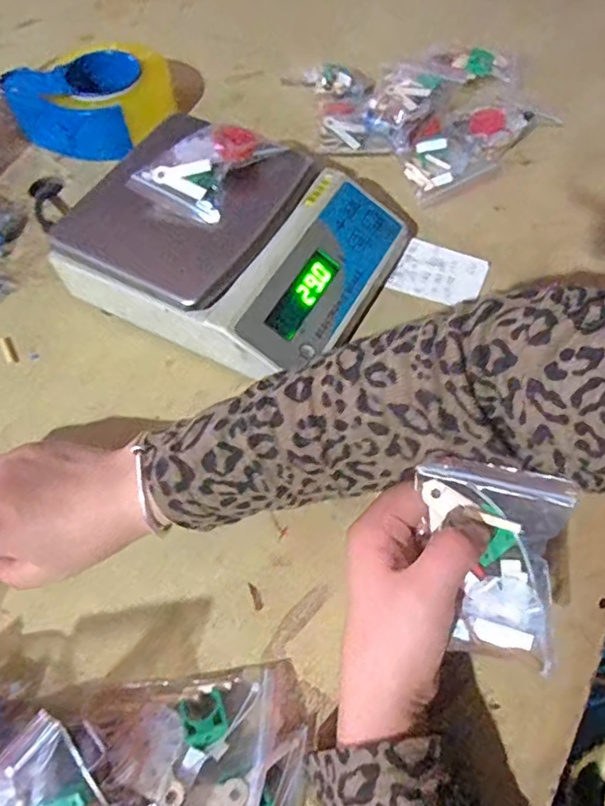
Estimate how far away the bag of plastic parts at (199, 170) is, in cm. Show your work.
Opposite edges: (128, 185), (290, 149)
Real size ~ 13.3 cm
Apparent size = sqrt((290 - 128)**2 + (185 - 149)**2) = 166 px
Focal length ~ 570 px
Distance = focal length * real size / apparent size = 570 * 13.3 / 166 = 45.7 cm
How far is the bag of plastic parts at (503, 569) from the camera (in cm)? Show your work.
Opposite edges: (501, 466), (501, 657)
Real size ~ 10.3 cm
Apparent size = 657 - 466 = 191 px
Distance = focal length * real size / apparent size = 570 * 10.3 / 191 = 30.7 cm
